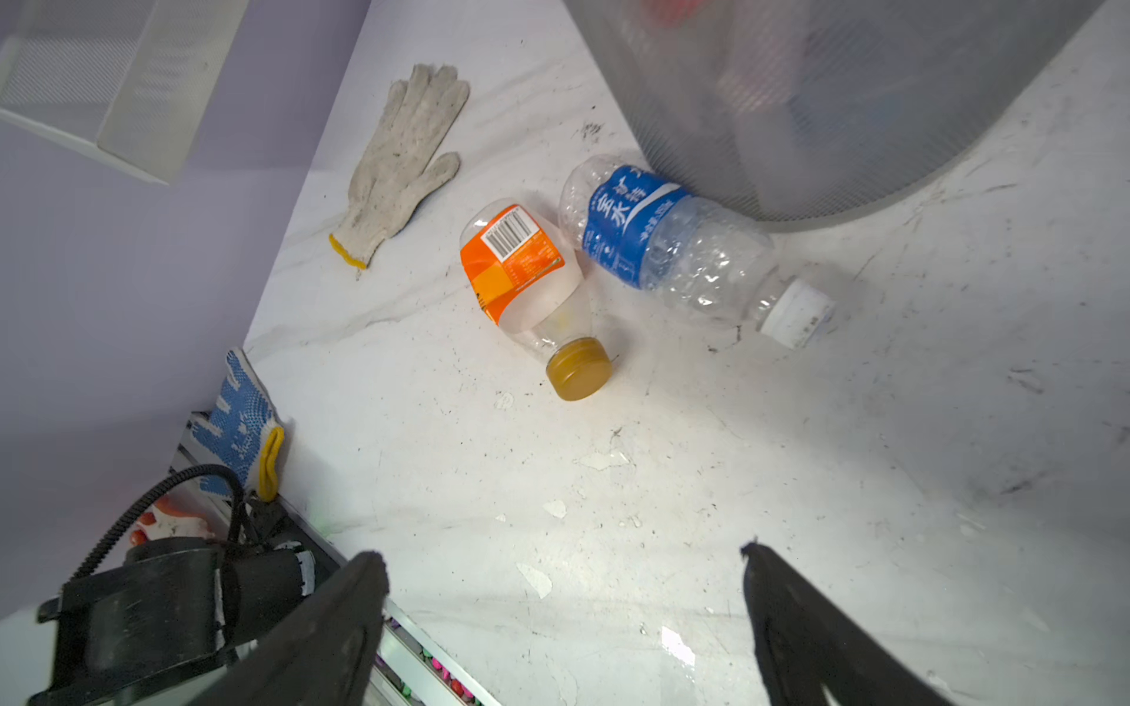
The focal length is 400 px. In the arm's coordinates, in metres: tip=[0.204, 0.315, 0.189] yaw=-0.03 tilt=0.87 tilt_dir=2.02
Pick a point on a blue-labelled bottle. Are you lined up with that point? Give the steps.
Blue-labelled bottle: at (688, 251)
Spot straight below the gripper: (689, 502)
Offset right in the picture: about 0.022 m
Offset up in the picture: about 0.124 m
Picture right, in the arm's axes = (cos(yaw), sin(yaw)) = (cos(-0.03), sin(-0.03)) = (1.000, -0.030)
Picture up, in the arm's axes = (-sin(yaw), cos(yaw)) = (0.030, 1.000)
Move = offset right * picture right + offset up * picture up = 0.022 * (1.000, -0.030) + 0.124 * (0.030, 1.000) = (0.026, 0.123) m
Goal = tip + move = (0.204, 0.315) + (0.026, 0.123) = (0.230, 0.438) m
Distance to move = sqrt(0.026^2 + 0.123^2) = 0.126 m
Lined up (within 0.02 m)? 0.126 >= 0.02, so no
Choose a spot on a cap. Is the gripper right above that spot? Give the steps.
Cap: at (578, 371)
Spot straight below the gripper: (689, 502)
Offset right in the picture: about -0.049 m
Offset up in the picture: about 0.073 m
Picture right, in the arm's axes = (cos(yaw), sin(yaw)) = (cos(-0.03), sin(-0.03)) = (1.000, -0.030)
Picture up, in the arm's axes = (-sin(yaw), cos(yaw)) = (0.030, 1.000)
Move = offset right * picture right + offset up * picture up = -0.049 * (1.000, -0.030) + 0.073 * (0.030, 1.000) = (-0.047, 0.074) m
Goal = tip + move = (0.204, 0.315) + (-0.047, 0.074) = (0.157, 0.389) m
Distance to move = sqrt((-0.047)^2 + 0.074^2) = 0.088 m
Lined up (within 0.02 m)? 0.088 >= 0.02, so no
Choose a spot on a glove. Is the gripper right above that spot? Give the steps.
Glove: at (390, 185)
Spot straight below the gripper: (689, 502)
Offset right in the picture: about -0.279 m
Offset up in the picture: about 0.292 m
Picture right, in the arm's axes = (cos(yaw), sin(yaw)) = (cos(-0.03), sin(-0.03)) = (1.000, -0.030)
Picture up, in the arm's axes = (-sin(yaw), cos(yaw)) = (0.030, 1.000)
Move = offset right * picture right + offset up * picture up = -0.279 * (1.000, -0.030) + 0.292 * (0.030, 1.000) = (-0.270, 0.300) m
Goal = tip + move = (0.204, 0.315) + (-0.270, 0.300) = (-0.066, 0.615) m
Distance to move = sqrt((-0.270)^2 + 0.300^2) = 0.404 m
Lined up (within 0.02 m)? 0.404 >= 0.02, so no
